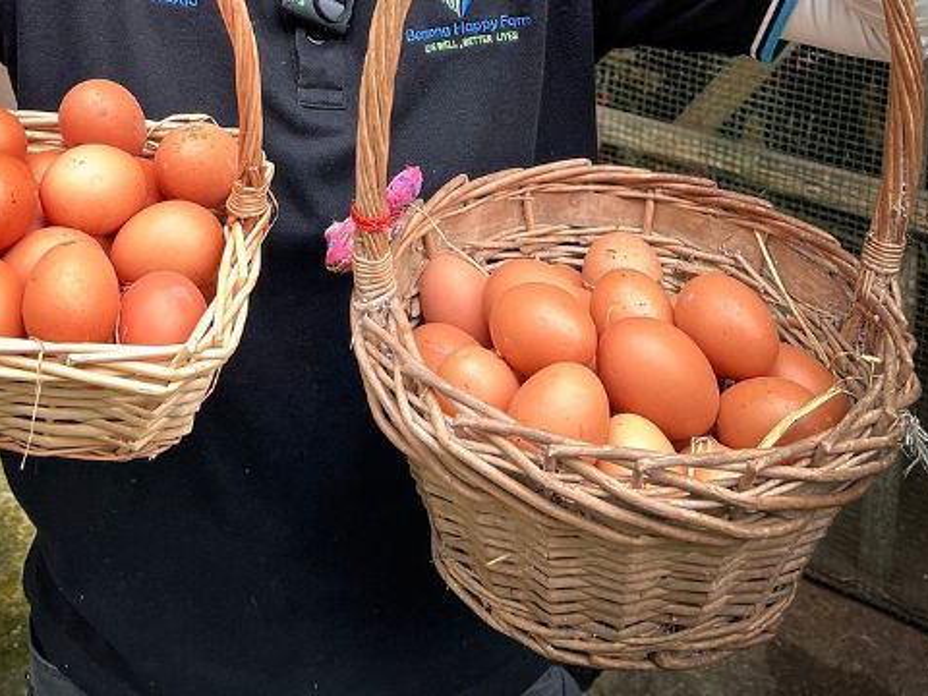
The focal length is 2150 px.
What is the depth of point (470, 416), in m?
0.794
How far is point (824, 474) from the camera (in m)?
0.777
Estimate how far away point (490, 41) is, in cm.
98.8
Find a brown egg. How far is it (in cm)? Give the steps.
Position in the image: (658, 376)
Endpoints: (608, 329), (712, 424)
Span in pixels = √((712 - 608)² + (424 - 329)²) = 141 px
Real span ≈ 5.7 cm
Distance from the camera = focal length · real span / span in pixels = 2150 · 5.7 / 141 = 86.9 cm
